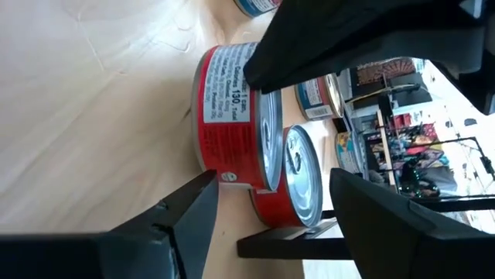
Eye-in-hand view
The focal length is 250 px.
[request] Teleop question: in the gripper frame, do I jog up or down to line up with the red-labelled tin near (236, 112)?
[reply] Move the gripper up.
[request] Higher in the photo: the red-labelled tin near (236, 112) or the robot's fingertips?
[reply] In the photo, the red-labelled tin near (236, 112) appears higher than the robot's fingertips.
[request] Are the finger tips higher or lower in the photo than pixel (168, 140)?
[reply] The finger tips are lower in the photo.
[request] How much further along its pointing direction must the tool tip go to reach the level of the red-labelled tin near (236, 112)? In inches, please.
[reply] Something like 0.9 inches.
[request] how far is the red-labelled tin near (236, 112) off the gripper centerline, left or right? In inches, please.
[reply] It's 0.6 inches left.
